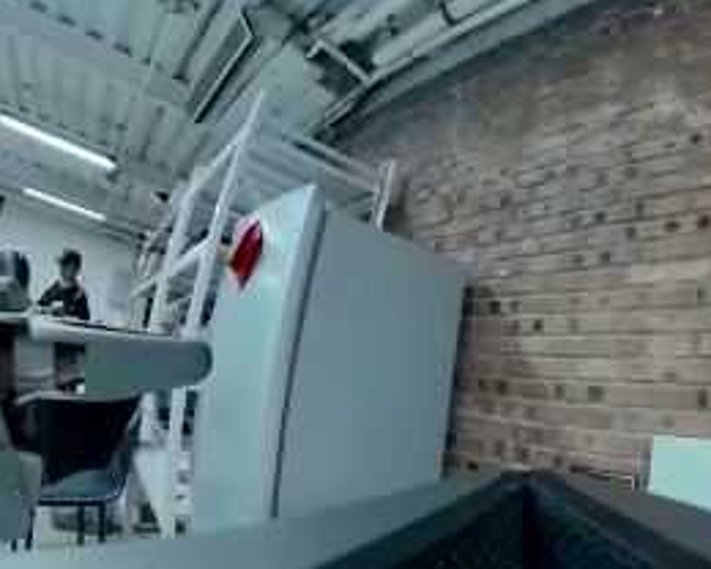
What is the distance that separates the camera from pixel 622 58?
37.80 inches

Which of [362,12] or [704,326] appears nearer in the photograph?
[704,326]

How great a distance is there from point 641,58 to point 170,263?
2.160 m

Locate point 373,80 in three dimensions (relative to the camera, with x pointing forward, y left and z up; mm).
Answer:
(1910, -37, 965)

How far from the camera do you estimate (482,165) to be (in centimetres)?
136.1

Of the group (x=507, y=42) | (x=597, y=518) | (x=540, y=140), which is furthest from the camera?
(x=507, y=42)

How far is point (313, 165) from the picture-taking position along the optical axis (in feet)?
5.271

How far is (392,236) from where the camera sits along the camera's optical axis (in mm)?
1058

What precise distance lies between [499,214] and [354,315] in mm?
585

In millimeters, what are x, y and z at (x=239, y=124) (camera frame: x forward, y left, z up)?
(2829, 818, 1041)

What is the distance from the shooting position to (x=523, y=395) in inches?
39.40

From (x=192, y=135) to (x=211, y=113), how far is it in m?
1.222

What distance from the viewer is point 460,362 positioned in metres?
1.223

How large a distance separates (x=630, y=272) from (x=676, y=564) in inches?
37.98

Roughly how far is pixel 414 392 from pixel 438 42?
1.355 m

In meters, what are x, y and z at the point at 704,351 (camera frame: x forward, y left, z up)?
(0.631, -0.688, -0.151)

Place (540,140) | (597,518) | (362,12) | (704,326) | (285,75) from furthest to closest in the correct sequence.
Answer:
(285,75)
(362,12)
(540,140)
(704,326)
(597,518)

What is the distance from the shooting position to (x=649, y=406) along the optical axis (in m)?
0.710

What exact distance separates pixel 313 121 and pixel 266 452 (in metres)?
2.050

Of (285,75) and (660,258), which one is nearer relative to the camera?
(660,258)

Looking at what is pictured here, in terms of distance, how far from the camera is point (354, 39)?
1725 millimetres

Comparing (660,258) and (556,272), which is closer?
(660,258)

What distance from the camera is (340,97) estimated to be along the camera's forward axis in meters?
2.180
